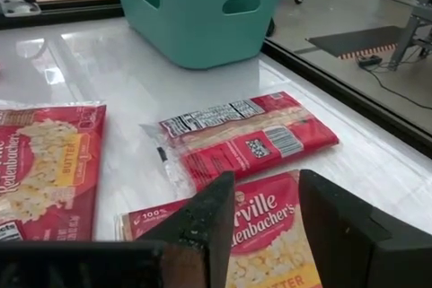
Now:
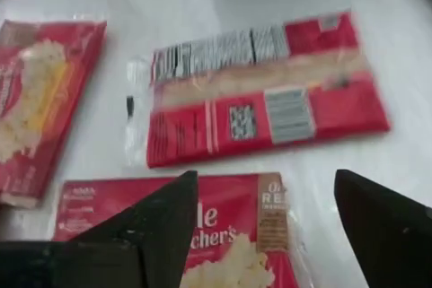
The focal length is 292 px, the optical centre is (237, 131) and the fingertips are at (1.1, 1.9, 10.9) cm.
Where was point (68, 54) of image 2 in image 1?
[79, 127]
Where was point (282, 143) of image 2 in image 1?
[286, 156]
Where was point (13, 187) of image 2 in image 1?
[57, 237]
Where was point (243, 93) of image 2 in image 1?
[249, 133]
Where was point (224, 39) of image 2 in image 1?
[214, 109]
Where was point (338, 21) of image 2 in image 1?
[281, 94]
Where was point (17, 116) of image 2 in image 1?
[39, 178]
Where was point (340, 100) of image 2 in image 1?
[308, 129]
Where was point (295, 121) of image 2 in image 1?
[289, 143]
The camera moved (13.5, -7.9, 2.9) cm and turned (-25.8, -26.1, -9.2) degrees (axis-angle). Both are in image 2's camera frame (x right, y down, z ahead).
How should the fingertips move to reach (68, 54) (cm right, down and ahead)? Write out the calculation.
Same point in image 1: (79, 127)
Lens distortion: small
Without the rotation = (79, 127) rotated by (25.8, 26.1, 9.2) degrees = (231, -23)
Shift in x = 231 - 68 = 163 px
Pixels from centre = 231 - 237 = -6 px
Depth = (focal length * move right - pixels from centre * move ahead) / shift = (292 * 13.5 - (-6) * 2.9) / 163 = (3942 - (-17.4)) / 163 = 3959.4 / 163 = 24.3 cm
Right of the camera ~ -14.2 cm
Down from the camera ~ -6.5 cm
From the fingertips = (right, down, depth) - fingertips = (-14.2, -6.5, 24.3) - (1.1, 1.9, 10.9) = (-15.3, -8.4, 13.4) cm
Between the fingers? no
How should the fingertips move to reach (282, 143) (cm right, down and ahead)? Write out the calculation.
Same point in image 1: (286, 156)
Lens distortion: small
Without the rotation = (286, 156) rotated by (25.8, 26.1, 9.2) degrees = (464, 31)
Shift in x = 464 - 282 = 182 px
Pixels from centre = 464 - 237 = 227 px
Depth = (focal length * move right - pixels from centre * move ahead) / shift = (292 * 13.5 - 227 * 2.9) / 182 = (3942 - 658.3) / 182 = 3283.7 / 182 = 18.0 cm
Right of the camera = (x - centre x) * depth / focal length = (282 - 237) * 18.0 / 292 = 2.8 cm
Down from the camera = (y - centre y) * depth / focal length = (143 - 131) * 18.0 / 292 = 0.7 cm
From the fingertips = (right, down, depth) - fingertips = (2.8, 0.7, 18.0) - (1.1, 1.9, 10.9) = (1.7, -1.2, 7.1) cm
Between the fingers? no
